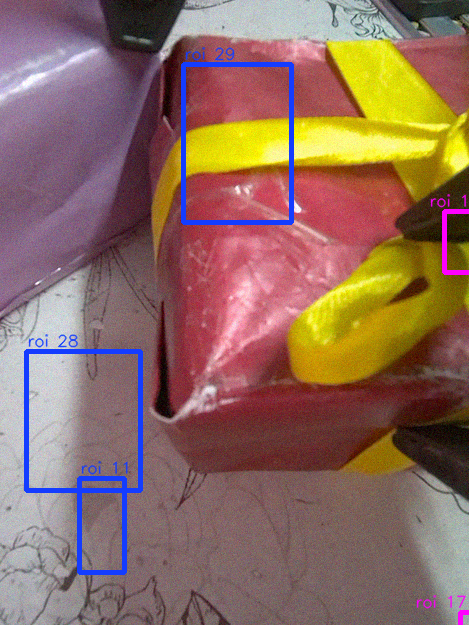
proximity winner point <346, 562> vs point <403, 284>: Point <403, 284>
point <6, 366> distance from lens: 14.7 cm
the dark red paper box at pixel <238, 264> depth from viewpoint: 8.6 cm
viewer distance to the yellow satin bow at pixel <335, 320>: 7.3 cm
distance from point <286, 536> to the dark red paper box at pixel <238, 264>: 9.3 cm
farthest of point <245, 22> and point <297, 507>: Point <245, 22>
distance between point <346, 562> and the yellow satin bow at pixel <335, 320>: 9.4 cm
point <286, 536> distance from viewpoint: 12.6 cm
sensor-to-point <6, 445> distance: 13.2 cm
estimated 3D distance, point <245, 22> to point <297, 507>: 32.8 cm
